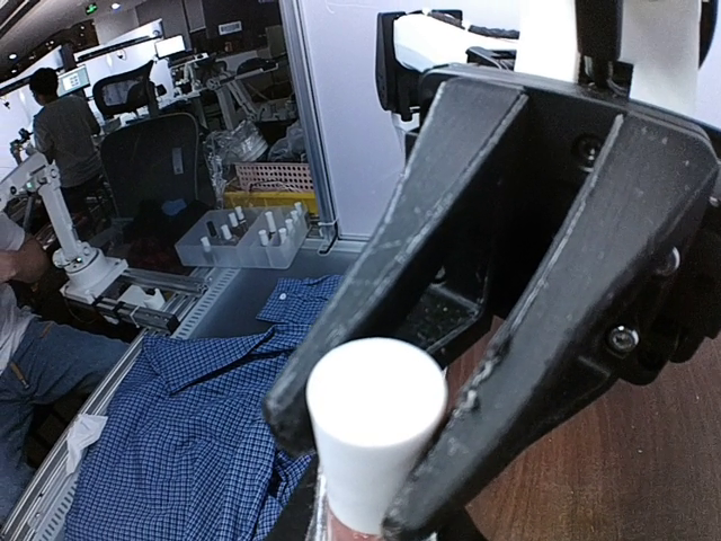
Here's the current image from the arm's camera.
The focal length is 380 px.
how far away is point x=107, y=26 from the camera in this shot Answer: 299.0 cm
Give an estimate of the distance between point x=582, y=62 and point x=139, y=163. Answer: 151.9 cm
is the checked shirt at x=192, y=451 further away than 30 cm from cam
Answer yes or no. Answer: yes
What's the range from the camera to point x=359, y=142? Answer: 70.6 cm
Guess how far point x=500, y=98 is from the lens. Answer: 6.5 cm
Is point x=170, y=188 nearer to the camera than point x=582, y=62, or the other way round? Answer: point x=582, y=62
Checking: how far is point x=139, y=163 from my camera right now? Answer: 123.9 cm
